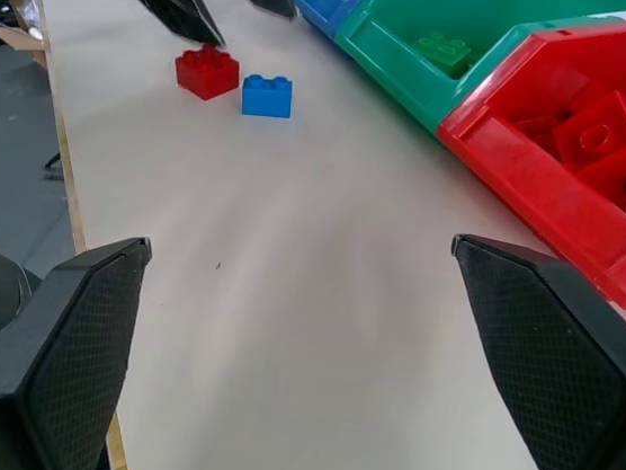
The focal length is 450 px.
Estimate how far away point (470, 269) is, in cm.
9.6
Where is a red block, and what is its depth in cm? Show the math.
Position in the image: (206, 71)
Edges: (176, 81), (238, 64)
Size in pixels = √((238 − 176)² + (81 − 64)²) = 64 px
True size ≈ 4.5 cm
Distance = focal length × true size ÷ size in pixels = 450 × 4.5 ÷ 64 = 31.6 cm
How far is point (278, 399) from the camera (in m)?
0.16
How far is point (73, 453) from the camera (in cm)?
6.3
